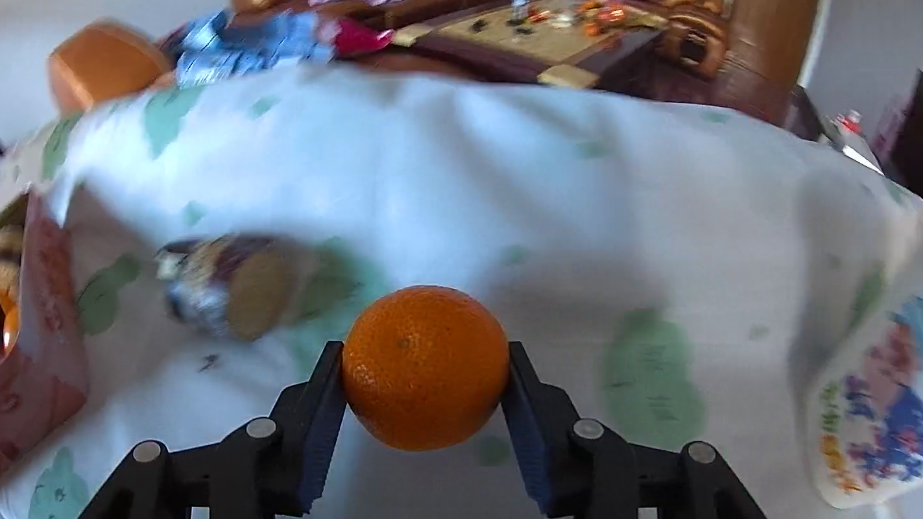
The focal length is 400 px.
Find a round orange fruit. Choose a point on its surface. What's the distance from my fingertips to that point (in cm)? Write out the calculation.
Where the fingertips would meet: at (424, 359), depth: about 12.9 cm
Round orange fruit: at (425, 362), depth: about 9.2 cm
Forward = object depth - fingertip depth = 9.2 - 12.9 = -3.7 cm
Right of the fingertips: about 0.0 cm
Down from the fingertips: about -1.0 cm
Total distance = sqrt(forward^2 + right^2 + down^2) = sqrt((-3.7)^2 + 0.0^2 + (-1.0)^2) = 3.8 cm
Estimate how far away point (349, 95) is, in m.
0.155
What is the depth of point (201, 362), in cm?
14.0
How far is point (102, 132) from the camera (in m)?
0.183
